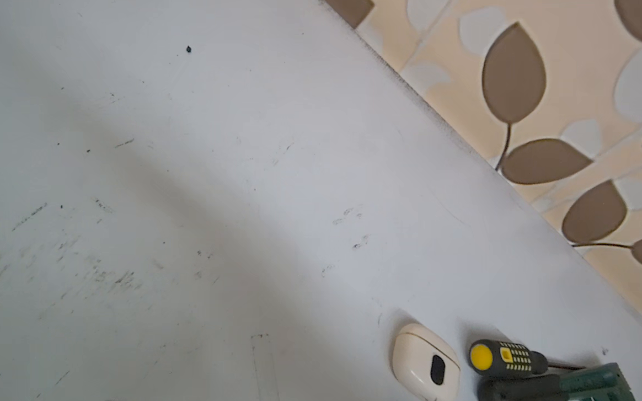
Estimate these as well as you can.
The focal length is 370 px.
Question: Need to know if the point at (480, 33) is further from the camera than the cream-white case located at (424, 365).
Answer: Yes

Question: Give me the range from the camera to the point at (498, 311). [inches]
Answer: 14.4 inches

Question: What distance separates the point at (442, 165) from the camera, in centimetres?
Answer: 44.4 centimetres

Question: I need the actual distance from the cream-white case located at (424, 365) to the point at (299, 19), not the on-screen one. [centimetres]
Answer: 35.8 centimetres

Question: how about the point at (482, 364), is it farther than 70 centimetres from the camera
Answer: No

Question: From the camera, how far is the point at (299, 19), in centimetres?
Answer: 42.7 centimetres

